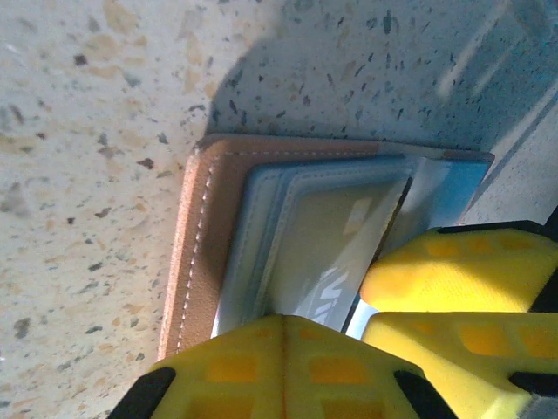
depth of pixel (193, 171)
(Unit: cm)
I'd say 6.1 centimeters.

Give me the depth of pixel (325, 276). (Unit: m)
Somewhere near 0.102 meters.

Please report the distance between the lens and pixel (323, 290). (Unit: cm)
It's about 10.5 centimeters away.

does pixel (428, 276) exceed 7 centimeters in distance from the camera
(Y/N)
Y

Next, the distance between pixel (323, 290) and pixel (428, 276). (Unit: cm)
I'd say 4.0 centimeters.

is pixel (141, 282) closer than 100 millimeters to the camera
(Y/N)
Y

